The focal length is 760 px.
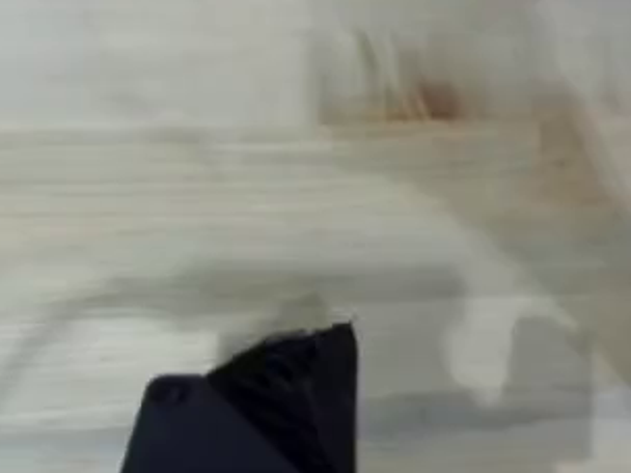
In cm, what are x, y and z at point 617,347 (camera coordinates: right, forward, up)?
(15.8, 38.3, -5.8)

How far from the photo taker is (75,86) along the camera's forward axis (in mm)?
380

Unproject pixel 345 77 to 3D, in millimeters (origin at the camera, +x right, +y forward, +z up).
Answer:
(16, 389, 80)

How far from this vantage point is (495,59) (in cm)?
39.4

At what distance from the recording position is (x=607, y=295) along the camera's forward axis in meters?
0.386

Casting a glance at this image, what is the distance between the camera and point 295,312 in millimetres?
375

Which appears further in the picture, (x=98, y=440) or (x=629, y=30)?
(x=629, y=30)

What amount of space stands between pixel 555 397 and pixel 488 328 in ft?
0.163

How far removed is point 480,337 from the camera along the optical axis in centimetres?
37.9

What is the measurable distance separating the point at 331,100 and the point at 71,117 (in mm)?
126

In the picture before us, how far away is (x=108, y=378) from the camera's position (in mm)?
366

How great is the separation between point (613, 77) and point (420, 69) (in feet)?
0.340

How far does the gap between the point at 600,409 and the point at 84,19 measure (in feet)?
1.064

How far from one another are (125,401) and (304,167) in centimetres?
14.4

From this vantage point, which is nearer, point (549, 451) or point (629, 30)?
point (549, 451)

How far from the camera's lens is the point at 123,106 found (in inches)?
14.97

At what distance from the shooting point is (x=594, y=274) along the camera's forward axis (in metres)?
0.386

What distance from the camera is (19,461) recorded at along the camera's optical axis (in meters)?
0.360

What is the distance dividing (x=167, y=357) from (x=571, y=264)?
0.692 ft

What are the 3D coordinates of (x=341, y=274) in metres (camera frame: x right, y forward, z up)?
(0.013, 0.378, -0.019)

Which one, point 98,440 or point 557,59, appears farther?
point 557,59
